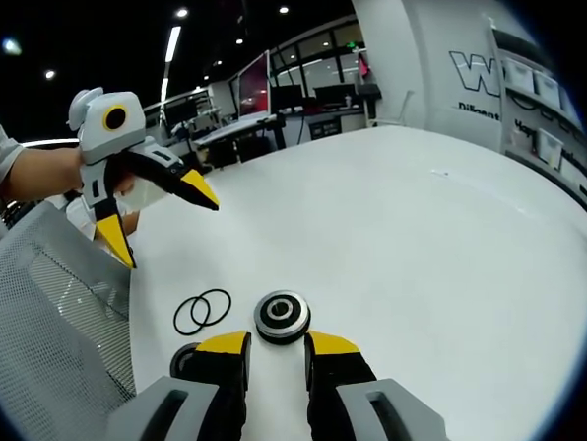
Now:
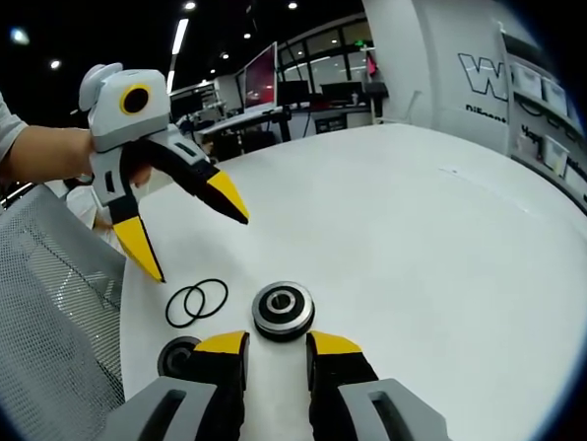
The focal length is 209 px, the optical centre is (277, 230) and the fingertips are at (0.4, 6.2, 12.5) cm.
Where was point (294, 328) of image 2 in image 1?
[292, 332]
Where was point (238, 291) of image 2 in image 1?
[241, 300]
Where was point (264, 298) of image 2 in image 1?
[265, 306]
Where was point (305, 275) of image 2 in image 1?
[300, 282]
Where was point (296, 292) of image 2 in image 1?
[294, 299]
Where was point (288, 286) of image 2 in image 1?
[286, 294]
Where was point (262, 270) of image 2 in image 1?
[261, 279]
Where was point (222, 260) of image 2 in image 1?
[222, 269]
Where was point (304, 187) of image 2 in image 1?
[298, 196]
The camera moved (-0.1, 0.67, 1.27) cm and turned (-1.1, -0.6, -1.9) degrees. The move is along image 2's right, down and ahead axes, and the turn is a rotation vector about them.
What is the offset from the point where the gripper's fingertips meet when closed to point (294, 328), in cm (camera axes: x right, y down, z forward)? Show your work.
Same point in image 1: (292, 332)
Lens distortion: small
With the camera's turn undone = (292, 332) rotated by (1.1, 0.6, 1.9) degrees = (291, 328)
Shift in x = 291 - 294 = -3 px, too small to triangulate
Estimated depth: about 11.8 cm
Right of the camera: about 1.0 cm
Down from the camera: about 6.1 cm
Offset = (right, down, depth) - fingertips = (1.0, 6.1, 11.8) - (0.4, 6.2, 12.5) = (0.6, -0.1, -0.7) cm
Between the fingers? yes
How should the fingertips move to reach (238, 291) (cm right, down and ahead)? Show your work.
Same point in image 1: (241, 300)
Lens distortion: small
With the camera's turn undone = (241, 300) rotated by (1.1, 0.6, 1.9) degrees = (241, 294)
Shift in x = 241 - 238 = 3 px, too small to triangulate
Estimated depth: about 17.1 cm
Right of the camera: about -3.3 cm
Down from the camera: about 5.2 cm
Offset = (right, down, depth) - fingertips = (-3.3, 5.2, 17.1) - (0.4, 6.2, 12.5) = (-3.7, -1.0, 4.6) cm
Between the fingers? no
